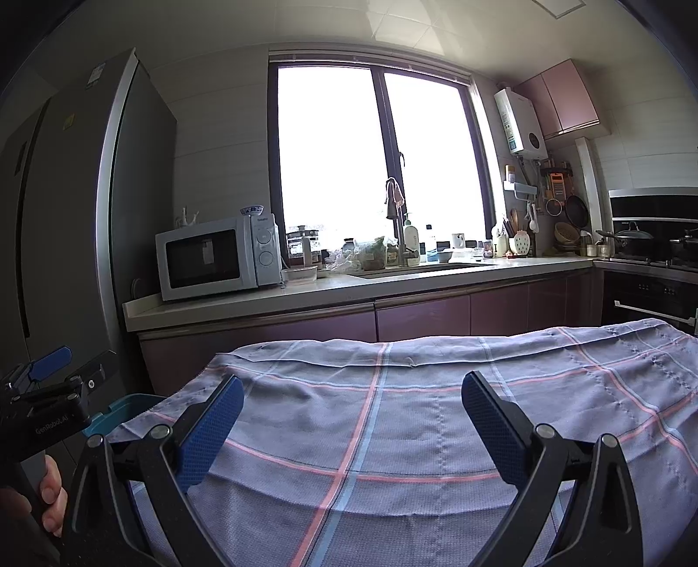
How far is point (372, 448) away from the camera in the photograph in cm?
22.0

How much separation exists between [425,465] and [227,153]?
1.409 m

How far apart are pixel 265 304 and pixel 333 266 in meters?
0.607

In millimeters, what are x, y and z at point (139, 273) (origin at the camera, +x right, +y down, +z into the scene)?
(-731, -100, 712)

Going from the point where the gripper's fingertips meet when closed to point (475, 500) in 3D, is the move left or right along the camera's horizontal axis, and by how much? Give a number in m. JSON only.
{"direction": "right", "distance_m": 0.088}

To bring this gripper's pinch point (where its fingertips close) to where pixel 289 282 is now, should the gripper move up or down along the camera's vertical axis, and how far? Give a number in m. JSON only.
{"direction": "up", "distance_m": 0.106}

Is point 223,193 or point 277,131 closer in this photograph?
point 223,193

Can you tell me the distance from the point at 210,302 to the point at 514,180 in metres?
1.859

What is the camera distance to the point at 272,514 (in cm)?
14.3

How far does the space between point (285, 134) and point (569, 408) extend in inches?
63.31

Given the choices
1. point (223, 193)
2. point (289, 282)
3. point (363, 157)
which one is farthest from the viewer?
point (363, 157)

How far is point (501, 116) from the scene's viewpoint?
139.0 centimetres

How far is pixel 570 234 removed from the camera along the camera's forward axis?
1.457 metres

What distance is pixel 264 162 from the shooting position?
113.6 centimetres

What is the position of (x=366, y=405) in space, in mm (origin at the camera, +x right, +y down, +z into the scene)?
(18, 121, 296)

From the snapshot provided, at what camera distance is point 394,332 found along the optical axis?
0.784 meters

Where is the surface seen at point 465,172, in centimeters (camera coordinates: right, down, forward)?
(78.8, -88.8, 156.7)

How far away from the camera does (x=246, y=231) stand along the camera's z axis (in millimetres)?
812

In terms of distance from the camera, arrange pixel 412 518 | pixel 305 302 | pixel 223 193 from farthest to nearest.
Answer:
pixel 223 193 → pixel 305 302 → pixel 412 518

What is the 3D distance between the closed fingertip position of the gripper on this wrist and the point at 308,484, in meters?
0.126

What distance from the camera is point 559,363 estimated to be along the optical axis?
0.295 m

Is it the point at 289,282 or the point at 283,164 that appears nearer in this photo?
the point at 289,282

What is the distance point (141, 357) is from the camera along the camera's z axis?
651 mm

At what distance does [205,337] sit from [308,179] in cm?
103.1

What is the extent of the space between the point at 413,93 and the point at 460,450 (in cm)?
198.6

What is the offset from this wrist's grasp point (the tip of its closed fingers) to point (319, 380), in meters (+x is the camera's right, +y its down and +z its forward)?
(-0.046, 0.074, 0.238)
